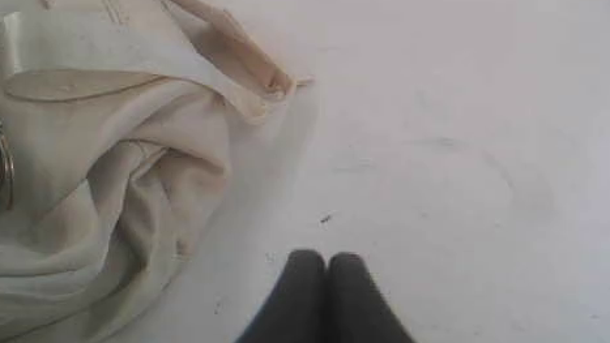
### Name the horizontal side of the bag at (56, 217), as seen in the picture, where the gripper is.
right

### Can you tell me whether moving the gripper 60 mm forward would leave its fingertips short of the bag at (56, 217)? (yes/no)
Yes

